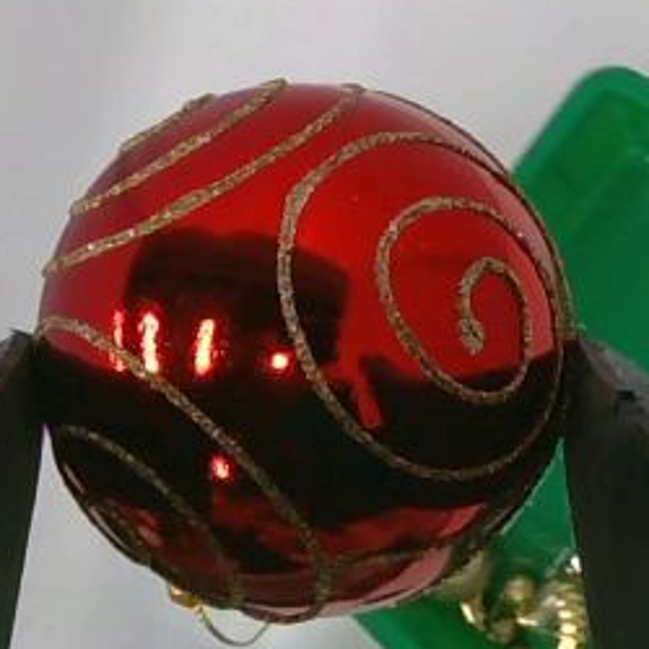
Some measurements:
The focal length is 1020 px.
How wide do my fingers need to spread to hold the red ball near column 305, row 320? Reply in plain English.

Just about 2.7 inches.

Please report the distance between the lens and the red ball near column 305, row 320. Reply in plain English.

Somewhere near 4.6 inches.

